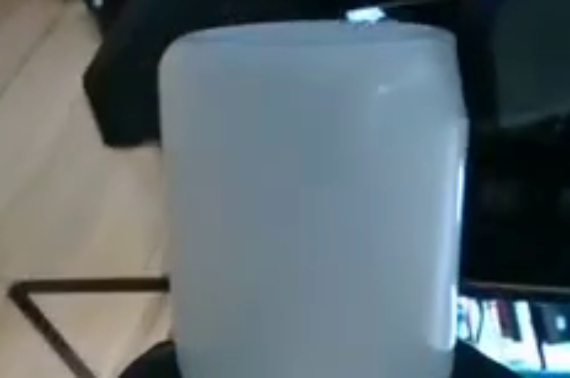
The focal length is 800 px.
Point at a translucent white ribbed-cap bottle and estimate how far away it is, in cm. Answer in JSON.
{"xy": [310, 104], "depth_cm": 8.2}
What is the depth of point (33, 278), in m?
0.534
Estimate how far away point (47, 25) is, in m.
0.558
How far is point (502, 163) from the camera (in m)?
0.194
